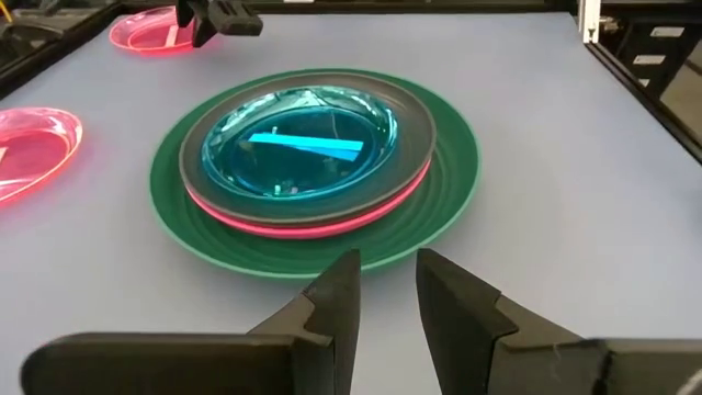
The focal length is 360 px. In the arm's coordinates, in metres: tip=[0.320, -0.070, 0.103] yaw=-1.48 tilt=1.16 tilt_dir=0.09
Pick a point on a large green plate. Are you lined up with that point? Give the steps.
Large green plate: at (255, 256)
Going straight down, the gripper lands at: (371, 388)
Gap right in the picture ≈ -0.069 m
Gap up in the picture ≈ 0.067 m
Picture right, in the arm's axes = (cos(yaw), sin(yaw)) = (cos(-1.48), sin(-1.48)) = (0.091, -0.996)
Picture up, in the arm's axes = (-sin(yaw), cos(yaw)) = (0.996, 0.091)
Move = gap right * picture right + gap up * picture up = -0.069 * (0.091, -0.996) + 0.067 * (0.996, 0.091) = (0.060, 0.075) m
New position = tip + move = (0.320, -0.070) + (0.060, 0.075) = (0.380, 0.005) m
Distance to move = sqrt(0.060^2 + 0.075^2) = 0.096 m
Lined up (within 0.02 m)? 0.096 >= 0.02, so no
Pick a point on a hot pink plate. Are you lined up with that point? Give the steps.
Hot pink plate: at (40, 131)
Going straight down, the gripper lands at: (371, 388)
Gap right in the picture ≈ -0.318 m
Gap up in the picture ≈ 0.229 m
Picture right, in the arm's axes = (cos(yaw), sin(yaw)) = (cos(-1.48), sin(-1.48)) = (0.091, -0.996)
Picture up, in the arm's axes = (-sin(yaw), cos(yaw)) = (0.996, 0.091)
Move = gap right * picture right + gap up * picture up = -0.318 * (0.091, -0.996) + 0.229 * (0.996, 0.091) = (0.199, 0.338) m
New position = tip + move = (0.320, -0.070) + (0.199, 0.338) = (0.519, 0.268) m
Distance to move = sqrt(0.199^2 + 0.338^2) = 0.392 m
Lined up (within 0.02 m)? 0.392 >= 0.02, so no
